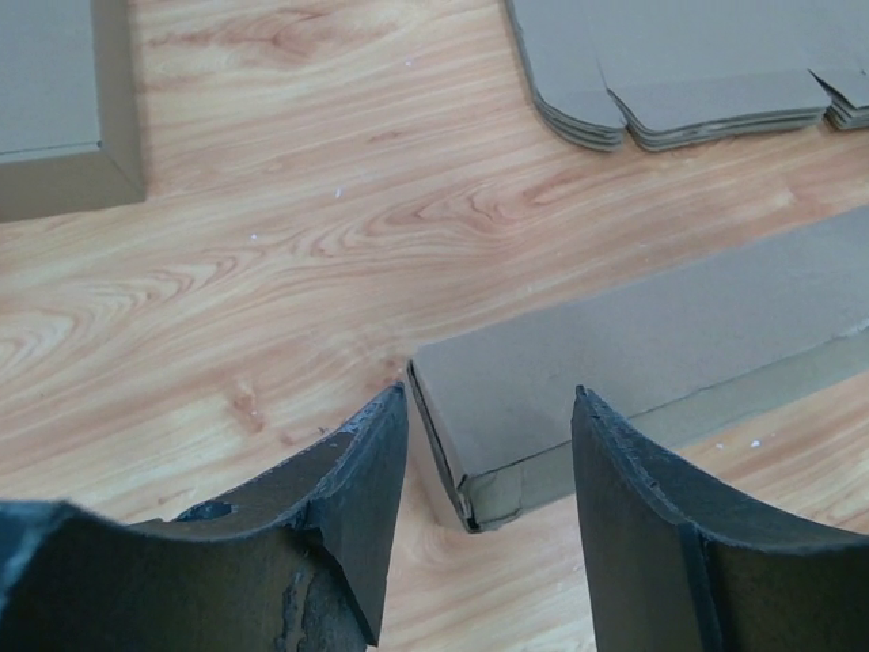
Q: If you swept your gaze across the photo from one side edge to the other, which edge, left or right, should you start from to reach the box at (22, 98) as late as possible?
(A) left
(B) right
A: (B) right
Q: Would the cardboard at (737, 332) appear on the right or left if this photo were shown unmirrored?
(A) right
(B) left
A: (A) right
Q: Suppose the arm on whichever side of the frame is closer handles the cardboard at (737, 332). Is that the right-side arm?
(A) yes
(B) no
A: (A) yes
